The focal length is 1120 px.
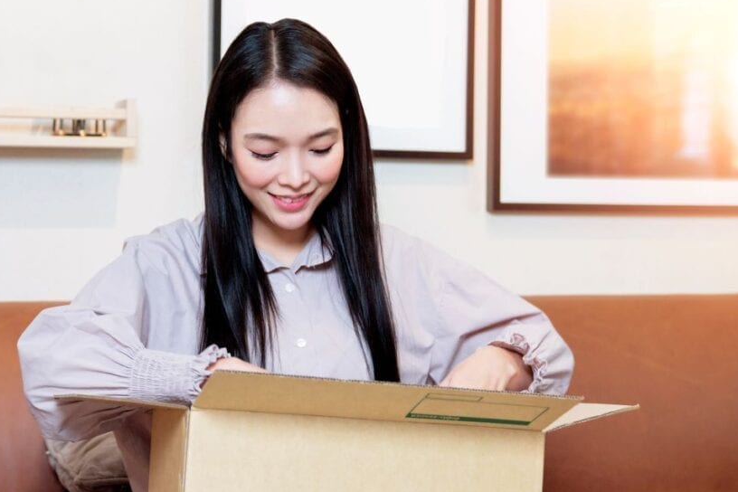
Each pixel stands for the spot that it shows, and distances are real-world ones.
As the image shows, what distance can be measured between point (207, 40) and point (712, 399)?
1.23 metres

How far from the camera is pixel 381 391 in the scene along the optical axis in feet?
3.40

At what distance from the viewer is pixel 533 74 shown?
7.96 ft

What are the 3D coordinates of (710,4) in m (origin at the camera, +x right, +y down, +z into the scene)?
(0.77, -0.54, 2.54)

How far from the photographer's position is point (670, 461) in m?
2.19

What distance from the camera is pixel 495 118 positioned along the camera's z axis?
7.85ft

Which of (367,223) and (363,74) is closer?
(367,223)

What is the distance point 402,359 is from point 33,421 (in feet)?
2.17

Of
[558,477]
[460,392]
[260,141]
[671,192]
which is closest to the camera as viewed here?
[460,392]

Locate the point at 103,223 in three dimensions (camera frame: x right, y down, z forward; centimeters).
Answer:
(-52, -4, 220)

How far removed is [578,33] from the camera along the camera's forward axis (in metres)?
2.46

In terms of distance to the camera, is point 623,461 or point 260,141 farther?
point 623,461

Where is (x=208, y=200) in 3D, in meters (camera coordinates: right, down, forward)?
(-0.24, -0.07, 1.65)

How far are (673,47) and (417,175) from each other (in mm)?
667

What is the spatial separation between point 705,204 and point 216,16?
1.16m

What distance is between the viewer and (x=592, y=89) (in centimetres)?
247

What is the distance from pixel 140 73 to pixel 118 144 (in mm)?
176

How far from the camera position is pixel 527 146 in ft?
7.95

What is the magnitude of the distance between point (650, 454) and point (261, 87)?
3.70 feet

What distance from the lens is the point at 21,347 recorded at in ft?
4.47

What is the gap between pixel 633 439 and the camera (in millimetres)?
2183

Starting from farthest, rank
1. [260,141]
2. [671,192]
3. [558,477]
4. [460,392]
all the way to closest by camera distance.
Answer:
[671,192] > [558,477] > [260,141] > [460,392]

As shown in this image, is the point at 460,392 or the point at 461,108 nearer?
the point at 460,392
